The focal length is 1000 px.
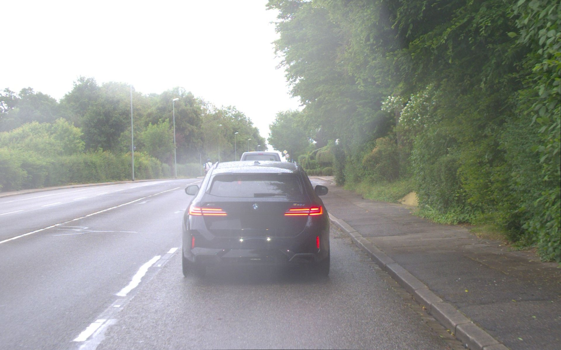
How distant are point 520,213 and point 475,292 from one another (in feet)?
12.6

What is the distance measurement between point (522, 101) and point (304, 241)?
3707 mm

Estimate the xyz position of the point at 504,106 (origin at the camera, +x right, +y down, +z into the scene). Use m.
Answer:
(3.22, -0.92, 14.28)

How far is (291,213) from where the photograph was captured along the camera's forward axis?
1169 cm

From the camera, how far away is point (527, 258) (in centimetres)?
1361

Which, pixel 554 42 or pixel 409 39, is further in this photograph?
pixel 409 39

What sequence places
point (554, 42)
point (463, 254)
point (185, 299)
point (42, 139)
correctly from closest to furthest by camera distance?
point (554, 42), point (185, 299), point (463, 254), point (42, 139)

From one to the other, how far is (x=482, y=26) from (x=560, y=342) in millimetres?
5620

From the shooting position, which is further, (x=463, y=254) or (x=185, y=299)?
(x=463, y=254)

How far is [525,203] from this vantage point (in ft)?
46.9

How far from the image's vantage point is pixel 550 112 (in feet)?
37.3

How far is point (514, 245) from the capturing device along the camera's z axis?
49.9ft

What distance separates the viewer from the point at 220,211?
38.0 ft

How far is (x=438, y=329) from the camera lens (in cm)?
908

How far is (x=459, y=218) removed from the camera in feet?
68.4

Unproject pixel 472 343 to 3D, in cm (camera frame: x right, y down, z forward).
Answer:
(160, 142, 830)

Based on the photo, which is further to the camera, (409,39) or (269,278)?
(409,39)

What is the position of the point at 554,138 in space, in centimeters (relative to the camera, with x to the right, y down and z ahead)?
(323, -39, 1170)

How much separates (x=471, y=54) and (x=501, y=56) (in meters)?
0.71

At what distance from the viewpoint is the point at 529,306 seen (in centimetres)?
942

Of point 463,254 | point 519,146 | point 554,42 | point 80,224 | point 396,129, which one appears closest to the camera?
point 554,42

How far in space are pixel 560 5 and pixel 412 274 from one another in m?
4.03

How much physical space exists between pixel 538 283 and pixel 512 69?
3401 mm
